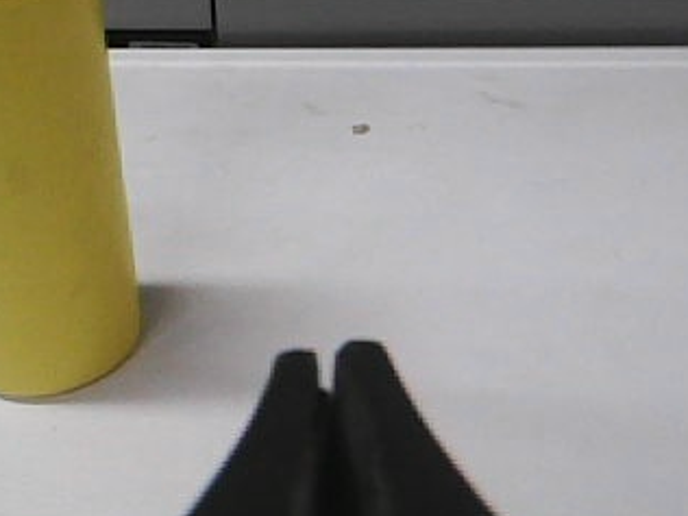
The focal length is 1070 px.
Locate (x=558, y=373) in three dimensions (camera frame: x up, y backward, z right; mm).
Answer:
(-39, -372, 73)

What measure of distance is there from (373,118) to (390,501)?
0.444m

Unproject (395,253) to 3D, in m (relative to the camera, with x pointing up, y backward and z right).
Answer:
(0.002, -0.429, 0.020)

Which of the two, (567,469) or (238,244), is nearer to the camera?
(567,469)

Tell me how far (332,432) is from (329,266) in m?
0.327

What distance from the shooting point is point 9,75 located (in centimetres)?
29.1

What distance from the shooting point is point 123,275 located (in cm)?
36.1

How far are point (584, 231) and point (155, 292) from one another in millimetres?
174

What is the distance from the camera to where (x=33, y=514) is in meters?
0.325

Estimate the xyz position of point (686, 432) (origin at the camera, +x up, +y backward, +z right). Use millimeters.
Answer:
(-54, -350, 108)

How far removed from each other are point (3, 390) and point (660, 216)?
26.6 cm

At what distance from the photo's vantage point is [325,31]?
58.9 centimetres

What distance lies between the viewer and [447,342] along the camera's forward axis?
1.267 ft

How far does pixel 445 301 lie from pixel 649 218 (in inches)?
4.06

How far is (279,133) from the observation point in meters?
0.509

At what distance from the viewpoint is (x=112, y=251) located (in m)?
0.349

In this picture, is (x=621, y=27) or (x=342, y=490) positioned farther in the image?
(x=621, y=27)

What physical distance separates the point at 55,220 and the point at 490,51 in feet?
1.056

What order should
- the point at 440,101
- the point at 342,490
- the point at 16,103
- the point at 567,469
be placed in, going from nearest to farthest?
the point at 342,490
the point at 16,103
the point at 567,469
the point at 440,101

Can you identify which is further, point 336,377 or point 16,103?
point 16,103

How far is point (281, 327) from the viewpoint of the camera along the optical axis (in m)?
0.393

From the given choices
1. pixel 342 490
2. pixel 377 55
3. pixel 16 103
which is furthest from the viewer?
pixel 377 55

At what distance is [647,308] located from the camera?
1.314ft
